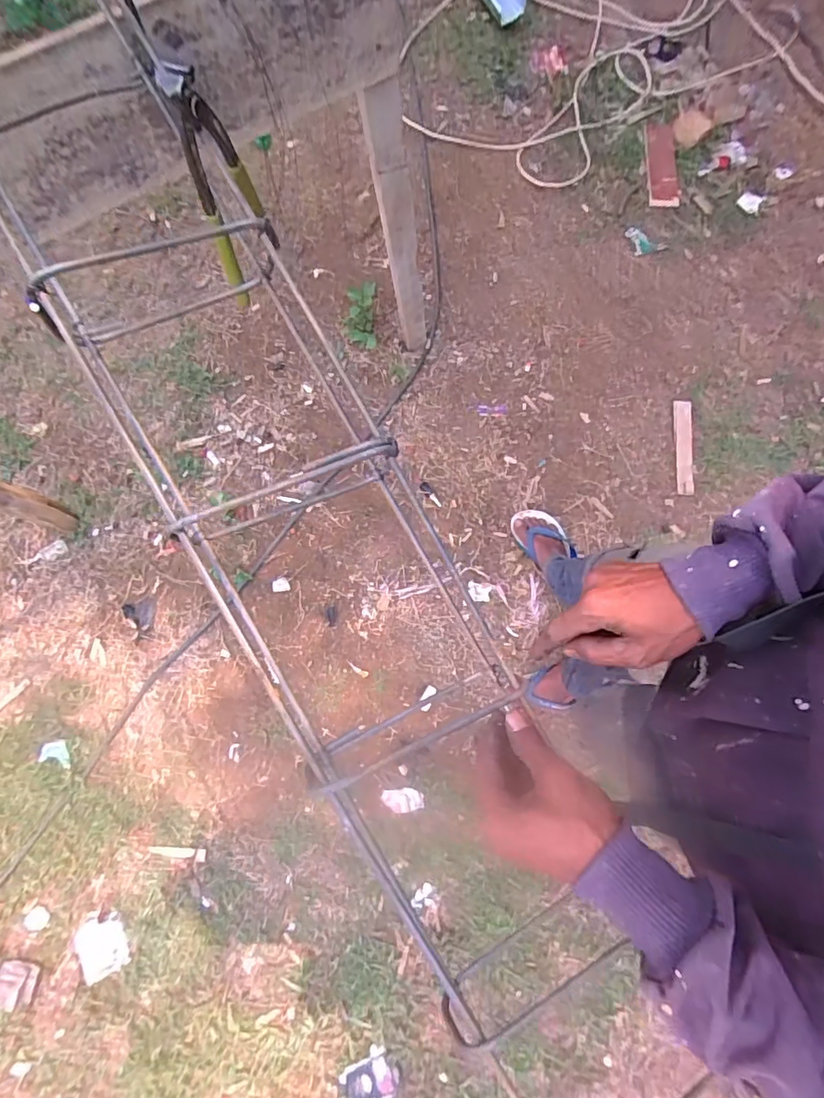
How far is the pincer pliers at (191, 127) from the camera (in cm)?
49.4
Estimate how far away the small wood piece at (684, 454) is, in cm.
132.8
